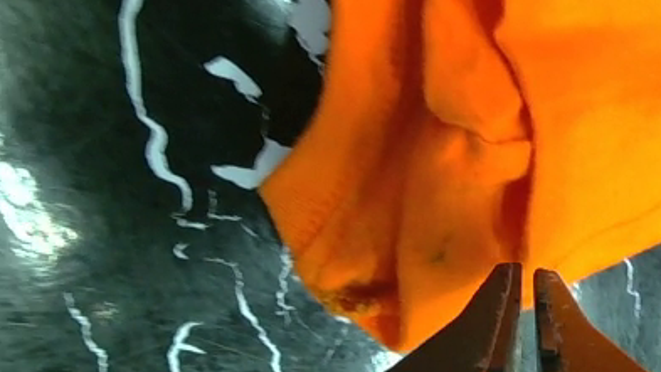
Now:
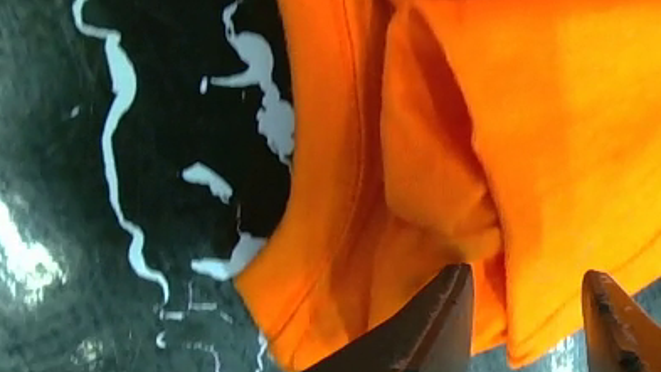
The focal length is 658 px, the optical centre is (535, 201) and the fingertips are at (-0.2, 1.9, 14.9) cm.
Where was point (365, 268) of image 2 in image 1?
[397, 182]
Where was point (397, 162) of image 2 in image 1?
[440, 61]
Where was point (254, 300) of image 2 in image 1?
[280, 212]
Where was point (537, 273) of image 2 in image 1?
[561, 200]
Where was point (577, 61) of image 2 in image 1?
out of view
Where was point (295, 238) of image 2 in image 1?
[325, 143]
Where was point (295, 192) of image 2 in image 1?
[326, 91]
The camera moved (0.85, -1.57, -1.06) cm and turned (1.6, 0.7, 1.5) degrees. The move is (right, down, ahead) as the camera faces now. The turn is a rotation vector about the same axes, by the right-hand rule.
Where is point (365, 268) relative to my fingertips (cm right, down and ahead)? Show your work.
In image 1: (397, 182)
Lens distortion: small
Without the rotation = (397, 182) rotated by (-1.6, -0.7, -1.5) degrees = (388, 204)
Parallax in y = 204 − 268 = -64 px
Pixels from centre = 204 − 201 = 3 px
Depth = (focal length × move down − pixels from centre × move ahead) ÷ parallax = (658 × (-1.57) − 3 × (-1.06)) ÷ (-64) = (-1033.06 − (-3.18)) ÷ (-64) = -1029.88 ÷ (-64) = 16.1 cm
Right of the camera = (x − centre x) × depth ÷ focal length = (365 − 535) × 16.1 ÷ 658 = -4.2 cm
Down from the camera = (y − centre y) × depth ÷ focal length = (268 − 201) × 16.1 ÷ 658 = 1.6 cm
Offset = (right, down, depth) − fingertips = (-4.2, 1.6, 16.1) − (-0.2, 1.9, 14.9) = (-4.0, -0.3, 1.2) cm
Between the fingers? maybe
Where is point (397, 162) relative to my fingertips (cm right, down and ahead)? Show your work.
In image 1: (440, 61)
Lens distortion: small
Without the rotation = (440, 61) rotated by (-1.6, -0.7, -1.5) degrees = (429, 82)
Parallax in y = 82 − 162 = -80 px
Pixels from centre = 82 − 201 = -119 px
Depth = (focal length × move down − pixels from centre × move ahead) ÷ parallax = (658 × (-1.57) − (-119) × (-1.06)) ÷ (-80) = (-1033.06 − 126.14) ÷ (-80) = -1159.2 ÷ (-80) = 14.5 cm
Right of the camera = (x − centre x) × depth ÷ focal length = (397 − 535) × 14.5 ÷ 658 = -3.0 cm
Down from the camera = (y − centre y) × depth ÷ focal length = (162 − 201) × 14.5 ÷ 658 = -0.9 cm
Offset = (right, down, depth) − fingertips = (-3.0, -0.9, 14.5) − (-0.2, 1.9, 14.9) = (-2.8, -2.8, -0.4) cm
Between the fingers? no
